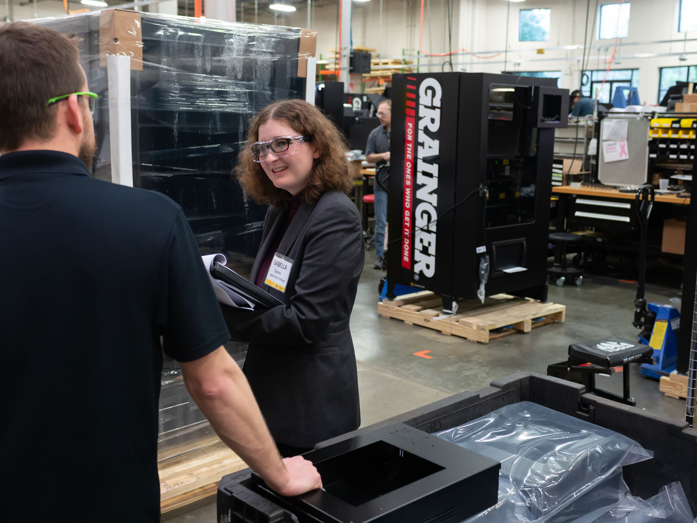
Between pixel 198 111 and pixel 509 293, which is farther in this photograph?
pixel 509 293

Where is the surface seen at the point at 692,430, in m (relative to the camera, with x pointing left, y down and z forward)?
(-0.74, 0.36, 1.47)

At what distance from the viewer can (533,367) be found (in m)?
4.46

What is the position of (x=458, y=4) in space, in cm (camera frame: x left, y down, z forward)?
(-246, -575, 1564)

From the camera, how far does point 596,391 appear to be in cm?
269

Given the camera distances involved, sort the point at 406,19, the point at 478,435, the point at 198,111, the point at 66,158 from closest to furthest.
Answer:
the point at 66,158 < the point at 478,435 < the point at 198,111 < the point at 406,19

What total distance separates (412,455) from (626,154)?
6.41m

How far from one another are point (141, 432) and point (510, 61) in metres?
14.3

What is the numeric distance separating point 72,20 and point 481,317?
11.5 feet

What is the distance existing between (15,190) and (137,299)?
0.22 metres

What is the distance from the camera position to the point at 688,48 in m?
13.4

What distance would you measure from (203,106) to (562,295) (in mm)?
4601

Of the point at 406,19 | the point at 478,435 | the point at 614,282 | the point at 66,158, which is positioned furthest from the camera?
the point at 406,19

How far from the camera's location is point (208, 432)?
9.82 ft

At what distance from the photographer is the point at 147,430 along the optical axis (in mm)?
1094

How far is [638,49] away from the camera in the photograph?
13.8m

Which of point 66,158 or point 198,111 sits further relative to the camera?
point 198,111

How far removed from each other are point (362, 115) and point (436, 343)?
19.8 feet

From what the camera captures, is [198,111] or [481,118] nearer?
[198,111]

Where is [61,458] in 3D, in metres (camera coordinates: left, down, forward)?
(0.41, 0.28, 1.02)

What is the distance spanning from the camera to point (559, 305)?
554 cm

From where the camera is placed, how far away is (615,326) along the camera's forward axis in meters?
5.35

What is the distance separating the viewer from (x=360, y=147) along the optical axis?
957 cm
